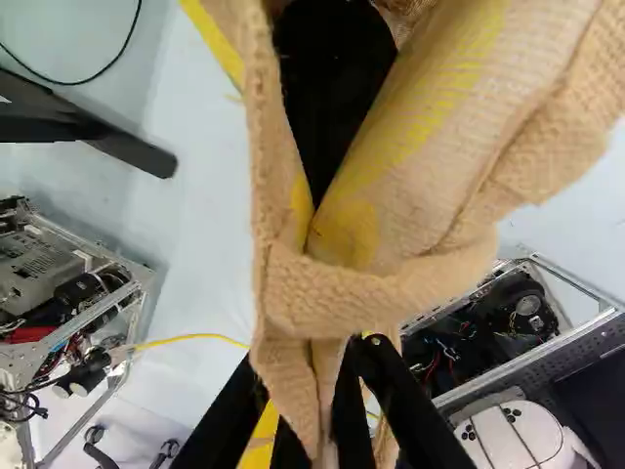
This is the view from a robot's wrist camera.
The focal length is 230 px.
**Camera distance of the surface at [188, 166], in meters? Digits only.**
0.606

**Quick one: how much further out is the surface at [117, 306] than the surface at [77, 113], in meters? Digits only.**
0.098

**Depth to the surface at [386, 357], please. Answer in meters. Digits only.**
0.117

